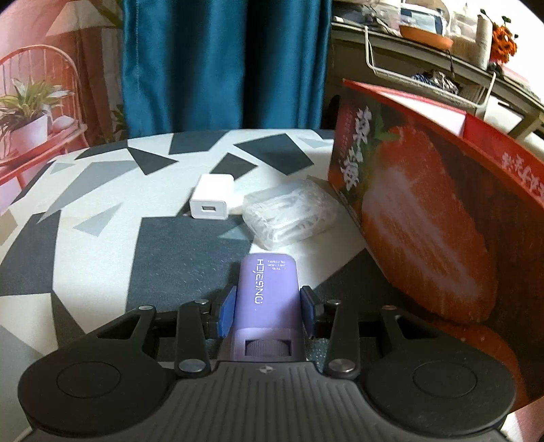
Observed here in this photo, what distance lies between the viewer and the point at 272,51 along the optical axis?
0.417m

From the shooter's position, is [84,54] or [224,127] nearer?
[224,127]

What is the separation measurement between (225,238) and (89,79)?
0.877 m

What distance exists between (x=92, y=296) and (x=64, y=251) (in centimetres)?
7.6

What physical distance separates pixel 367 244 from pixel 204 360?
0.201m

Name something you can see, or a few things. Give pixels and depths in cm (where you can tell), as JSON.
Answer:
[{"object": "red strawberry box", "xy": [425, 217], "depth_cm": 14.5}, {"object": "plant", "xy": [30, 119]}, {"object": "teal curtain", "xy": [220, 64], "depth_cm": 38.9}, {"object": "white charger cube", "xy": [211, 201], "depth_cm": 23.1}]

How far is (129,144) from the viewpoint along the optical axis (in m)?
0.398

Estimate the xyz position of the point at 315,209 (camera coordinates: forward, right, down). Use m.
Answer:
(0.233, 0.040, -0.010)

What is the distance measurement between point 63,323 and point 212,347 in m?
0.124

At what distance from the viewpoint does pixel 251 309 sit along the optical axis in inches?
5.03

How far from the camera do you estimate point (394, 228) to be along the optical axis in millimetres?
183

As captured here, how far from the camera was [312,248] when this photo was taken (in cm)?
22.2

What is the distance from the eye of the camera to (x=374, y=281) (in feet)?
0.635

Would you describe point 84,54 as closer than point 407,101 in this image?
No

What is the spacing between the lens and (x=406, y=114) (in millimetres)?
151

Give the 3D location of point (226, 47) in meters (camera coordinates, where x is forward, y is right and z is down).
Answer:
(0.370, -0.079, -0.310)

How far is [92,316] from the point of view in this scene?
0.145 m

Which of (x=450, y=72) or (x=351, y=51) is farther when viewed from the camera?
(x=351, y=51)
